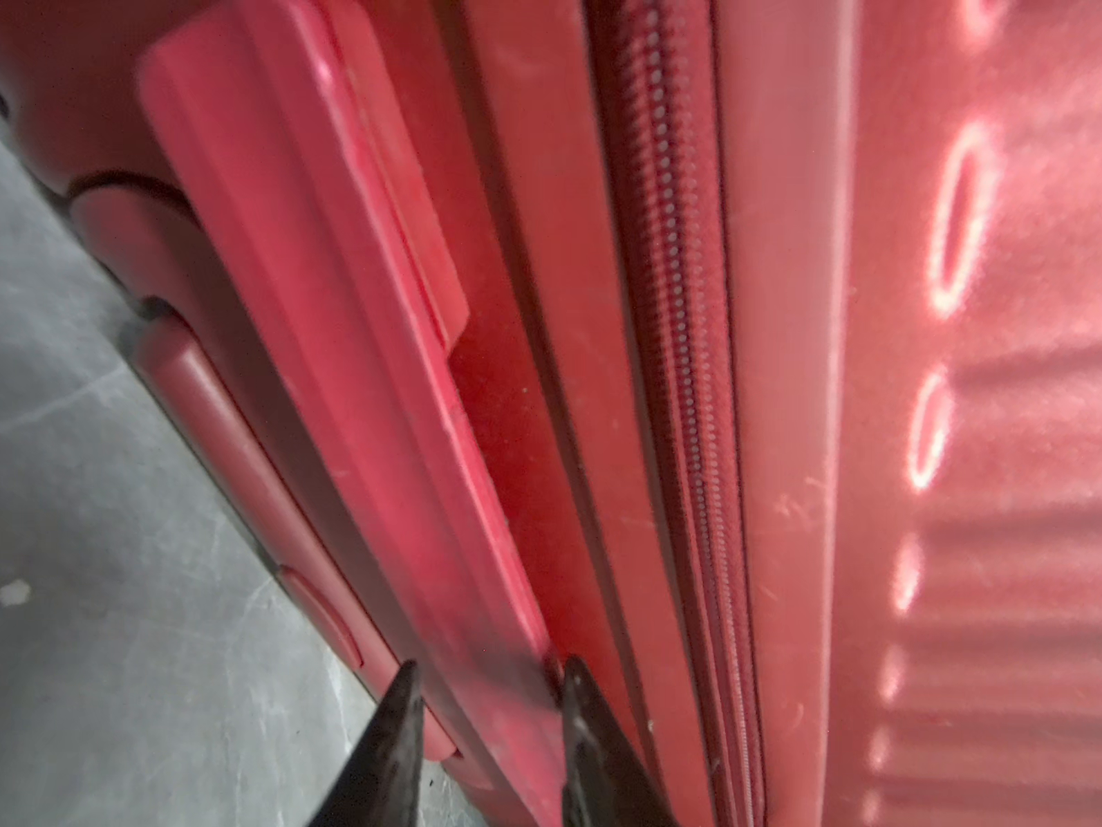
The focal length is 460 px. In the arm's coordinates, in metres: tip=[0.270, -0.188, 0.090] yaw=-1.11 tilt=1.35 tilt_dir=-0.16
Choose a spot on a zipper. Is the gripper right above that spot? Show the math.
Zipper: at (652, 53)
Going straight down, the gripper lands at: (493, 685)
Error right in the picture ≈ -0.068 m (as if seen from straight overhead; perspective puts the point's pixel right of the landing spot)
Error up in the picture ≈ 0.058 m
Picture right, in the arm's axes = (cos(yaw), sin(yaw)) = (cos(-1.11), sin(-1.11)) = (0.445, -0.896)
Picture up, in the arm's axes = (-sin(yaw), cos(yaw)) = (0.896, 0.445)
Move = error right × picture right + error up × picture up = -0.068 × (0.445, -0.896) + 0.058 × (0.896, 0.445) = (0.022, 0.087) m
New position = tip + move = (0.270, -0.188) + (0.022, 0.087) = (0.292, -0.101) m
Distance to move = √(0.022² + 0.087²) = 0.090 m
Lined up (within 0.02 m)? 0.090 ≥ 0.02, so no
